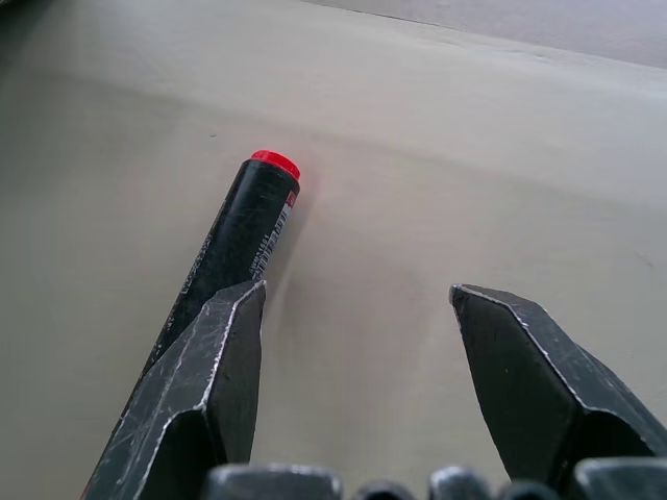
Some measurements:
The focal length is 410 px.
Which is farther out, the spot at (x=227, y=331) or the marker located at (x=232, y=248)?
Answer: the marker located at (x=232, y=248)
From the camera, how far is the spot at (x=350, y=368)?
Answer: 4.2 inches
How far away does the spot at (x=396, y=58) sit from the point where this was shot?
Answer: 5.7 inches
Along the viewing direction, how far away is the spot at (x=354, y=396)?
Answer: 4.0 inches
